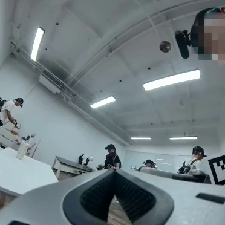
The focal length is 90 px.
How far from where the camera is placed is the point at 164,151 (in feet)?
14.71

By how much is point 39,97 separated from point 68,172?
136.51 inches

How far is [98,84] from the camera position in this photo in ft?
11.93

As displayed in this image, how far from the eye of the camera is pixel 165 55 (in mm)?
1980

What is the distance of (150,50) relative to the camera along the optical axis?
202.7 centimetres

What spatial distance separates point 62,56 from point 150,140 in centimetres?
617.7

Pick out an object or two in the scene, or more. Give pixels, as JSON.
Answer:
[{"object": "white rectangular table", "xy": [12, 174]}]

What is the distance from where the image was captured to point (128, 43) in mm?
2059

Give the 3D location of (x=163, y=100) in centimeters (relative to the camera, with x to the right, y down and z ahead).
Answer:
(193.0, -51.0, 320.3)

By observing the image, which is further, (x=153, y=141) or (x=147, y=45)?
(x=153, y=141)

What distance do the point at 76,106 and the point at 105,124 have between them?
214.2 centimetres

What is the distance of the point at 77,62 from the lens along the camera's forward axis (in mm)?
2790

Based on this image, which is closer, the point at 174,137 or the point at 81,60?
the point at 81,60

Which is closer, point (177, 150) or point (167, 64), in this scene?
point (167, 64)

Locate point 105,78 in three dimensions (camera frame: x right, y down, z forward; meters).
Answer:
(-0.252, -1.243, 3.256)

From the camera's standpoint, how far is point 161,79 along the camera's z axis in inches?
69.12

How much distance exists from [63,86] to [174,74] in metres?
3.77

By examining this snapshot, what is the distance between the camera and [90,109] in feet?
15.58
